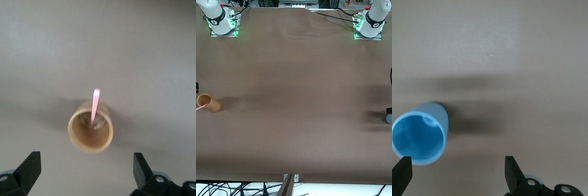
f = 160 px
Along the tool's pointing axis, how far past the tip is the blue cup near column 418, row 137 in inches? Reply in plain English.
4.9 inches or so.

Tell me whether the blue cup near column 418, row 137 is left or right of the end effector. Reply in plain English.
For the blue cup near column 418, row 137, it's left.

